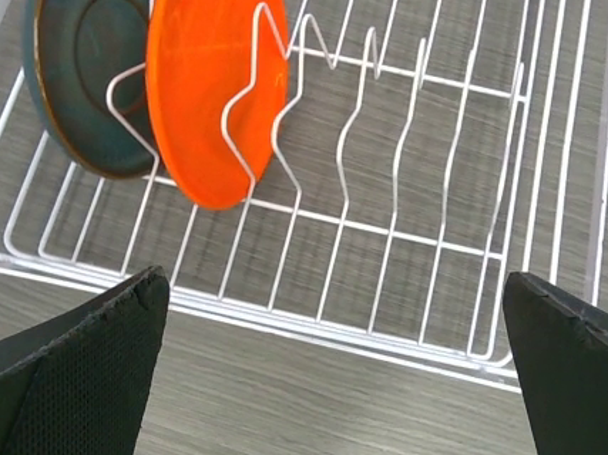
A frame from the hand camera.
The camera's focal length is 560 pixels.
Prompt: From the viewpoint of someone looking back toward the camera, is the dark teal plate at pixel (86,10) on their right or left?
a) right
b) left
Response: a) right

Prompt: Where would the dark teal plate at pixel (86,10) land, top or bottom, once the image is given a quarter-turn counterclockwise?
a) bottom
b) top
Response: a) bottom

